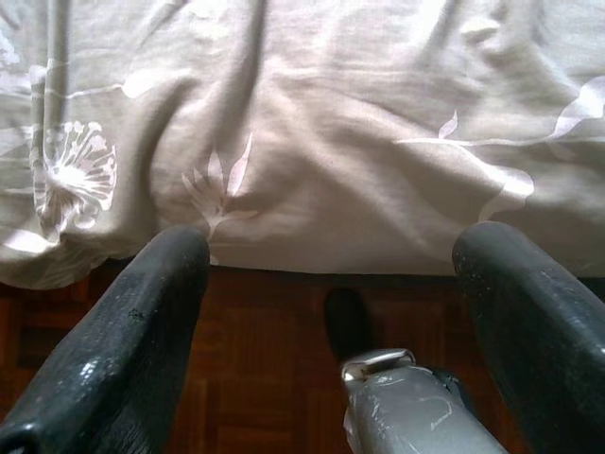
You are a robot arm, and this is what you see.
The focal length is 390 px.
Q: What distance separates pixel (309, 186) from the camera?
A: In this image, the depth of pixel (309, 186) is roughly 24.8 cm.
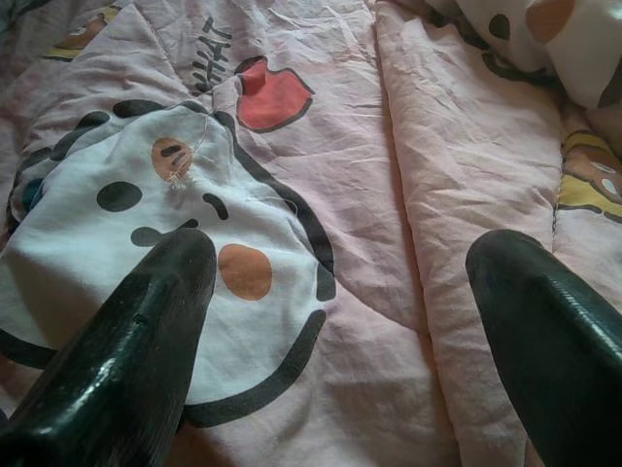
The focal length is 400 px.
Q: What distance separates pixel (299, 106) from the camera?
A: In this image, the depth of pixel (299, 106) is roughly 28.9 cm.
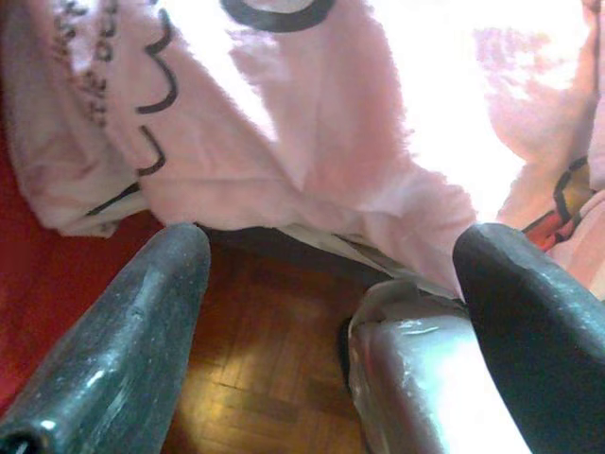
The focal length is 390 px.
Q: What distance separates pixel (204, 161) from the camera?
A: In this image, the depth of pixel (204, 161) is roughly 24.5 cm.
